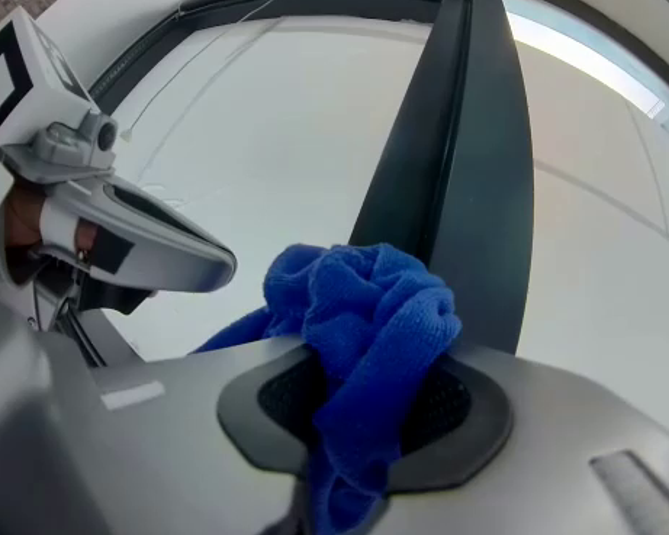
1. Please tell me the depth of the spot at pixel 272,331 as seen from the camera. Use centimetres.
11.2 cm
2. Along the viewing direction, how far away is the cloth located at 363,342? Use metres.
0.087 m
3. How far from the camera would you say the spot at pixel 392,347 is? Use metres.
0.076 m
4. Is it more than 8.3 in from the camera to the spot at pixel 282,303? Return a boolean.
False
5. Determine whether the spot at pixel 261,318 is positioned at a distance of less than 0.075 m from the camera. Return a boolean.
False
